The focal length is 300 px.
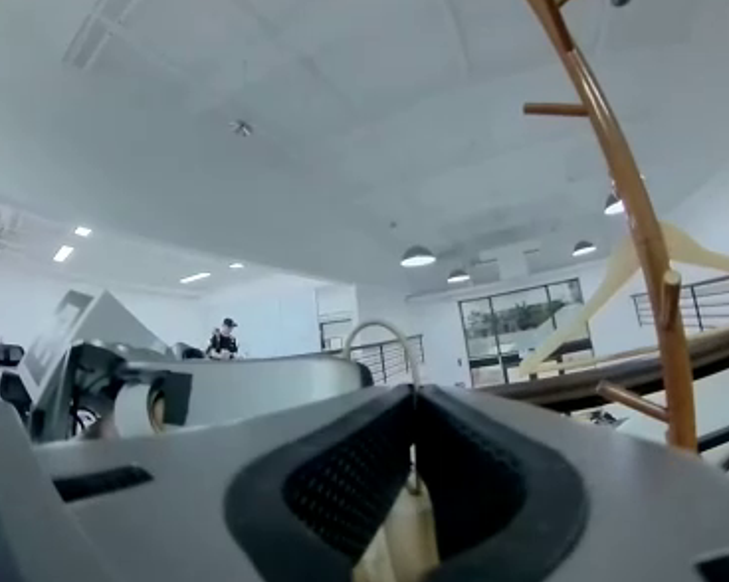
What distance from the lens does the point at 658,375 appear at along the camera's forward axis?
43.2cm

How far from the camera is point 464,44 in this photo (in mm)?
2050

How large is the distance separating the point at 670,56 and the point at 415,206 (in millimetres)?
4254

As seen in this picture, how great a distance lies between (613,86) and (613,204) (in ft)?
5.04

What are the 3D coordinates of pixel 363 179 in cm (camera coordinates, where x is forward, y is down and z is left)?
(418.1, -162.6, 4.6)

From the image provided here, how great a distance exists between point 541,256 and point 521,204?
153.3 cm

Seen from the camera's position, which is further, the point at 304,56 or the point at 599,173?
the point at 599,173

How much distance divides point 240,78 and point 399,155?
7.039ft

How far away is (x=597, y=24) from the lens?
153.0cm

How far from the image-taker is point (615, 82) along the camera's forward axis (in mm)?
2113

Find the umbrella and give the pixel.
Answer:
(389, 571)

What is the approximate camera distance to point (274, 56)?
217.3cm

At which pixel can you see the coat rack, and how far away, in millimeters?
[644, 248], 231 millimeters

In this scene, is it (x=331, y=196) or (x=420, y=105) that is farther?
(x=331, y=196)

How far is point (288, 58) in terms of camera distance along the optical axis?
221.0 centimetres

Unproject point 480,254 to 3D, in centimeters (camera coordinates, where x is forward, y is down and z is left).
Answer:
(592.4, -73.3, -242.8)

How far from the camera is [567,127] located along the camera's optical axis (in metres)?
2.92

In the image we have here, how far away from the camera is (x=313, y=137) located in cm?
331.4

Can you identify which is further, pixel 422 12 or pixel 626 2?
pixel 422 12
